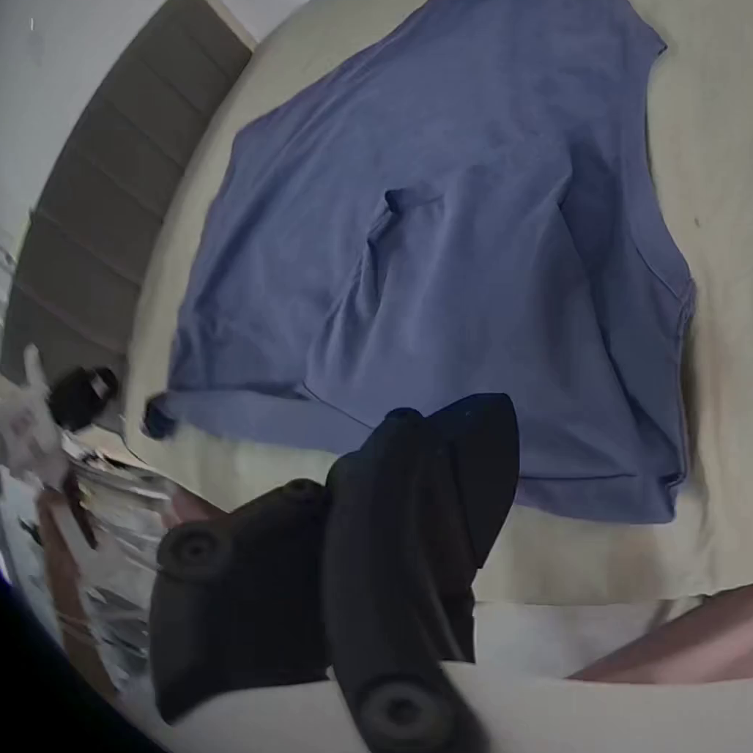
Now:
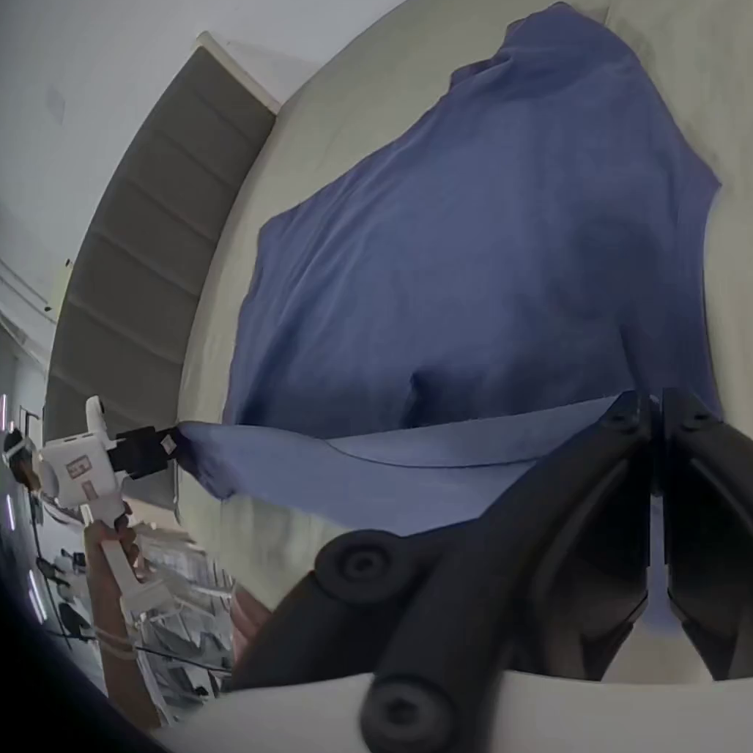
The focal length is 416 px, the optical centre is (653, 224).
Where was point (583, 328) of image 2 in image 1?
[540, 146]
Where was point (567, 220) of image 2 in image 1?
[534, 75]
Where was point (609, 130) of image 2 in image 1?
[577, 14]
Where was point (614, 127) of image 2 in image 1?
[581, 13]
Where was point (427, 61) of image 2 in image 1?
out of view
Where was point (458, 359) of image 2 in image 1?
[424, 187]
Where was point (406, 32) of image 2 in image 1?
out of view
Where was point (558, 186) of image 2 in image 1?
[529, 53]
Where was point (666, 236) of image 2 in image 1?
[617, 79]
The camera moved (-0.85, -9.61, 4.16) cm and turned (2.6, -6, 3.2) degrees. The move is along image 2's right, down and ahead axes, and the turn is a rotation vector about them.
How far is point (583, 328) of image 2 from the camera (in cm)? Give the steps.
Match in image 1: (540, 146)
Lens distortion: small
Without the rotation = (540, 146) rotated by (-2.6, 6, -3.2) degrees = (583, 172)
Shift in y = 172 - 328 = -156 px
Pixels from centre = 172 - 224 = -52 px
Depth = (focal length × move down - pixels from centre × move ahead) / shift = (416 × (-9.61) - (-52) × 4.16) / (-156) = (-3997.76 - (-216.32)) / (-156) = -3781.44 / (-156) = 24.2 cm
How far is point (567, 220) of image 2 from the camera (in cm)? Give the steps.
Match in image 1: (534, 75)
Lens distortion: too large to triangulate
Depth ≈ 27.8 cm
